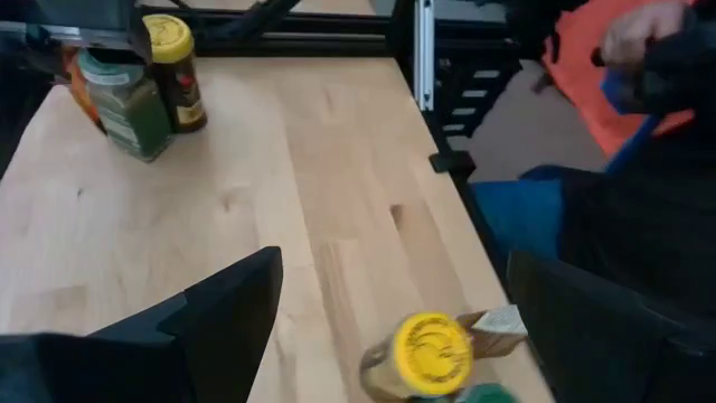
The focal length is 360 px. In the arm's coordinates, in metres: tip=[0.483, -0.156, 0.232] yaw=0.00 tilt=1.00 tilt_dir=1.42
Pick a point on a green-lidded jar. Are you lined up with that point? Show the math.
Green-lidded jar: at (123, 90)
Where the gripper would land if lowered vertically: (313, 392)
Offset right in the picture: about -0.180 m
Offset up in the picture: about 0.198 m
Picture right, in the arm's axes = (cos(yaw), sin(yaw)) = (cos(0.00), sin(0.00)) = (1.000, 0.000)
Picture up, in the arm's axes = (-sin(yaw), cos(yaw)) = (0.000, 1.000)
Move = offset right * picture right + offset up * picture up = -0.180 * (1.000, 0.000) + 0.198 * (0.000, 1.000) = (-0.180, 0.198) m
New position = tip + move = (0.483, -0.156) + (-0.180, 0.198) = (0.303, 0.042) m
Distance to move = sqrt((-0.180)^2 + 0.198^2) = 0.268 m
Lined up (within 0.02 m)? 0.268 >= 0.02, so no
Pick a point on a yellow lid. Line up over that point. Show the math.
Yellow lid: at (431, 341)
Where the gripper would land if lowered vertically: (313, 392)
Offset right in the picture: about 0.059 m
Offset up in the picture: about 0.014 m
Picture right, in the arm's axes = (cos(yaw), sin(yaw)) = (cos(0.00), sin(0.00)) = (1.000, 0.000)
Picture up, in the arm's axes = (-sin(yaw), cos(yaw)) = (0.000, 1.000)
Move = offset right * picture right + offset up * picture up = 0.059 * (1.000, 0.000) + 0.014 * (0.000, 1.000) = (0.059, 0.014) m
New position = tip + move = (0.483, -0.156) + (0.059, 0.014) = (0.542, -0.142) m
Distance to move = sqrt(0.059^2 + 0.014^2) = 0.061 m
Lined up before the move (within 0.02 m)? 0.061 >= 0.02, so no
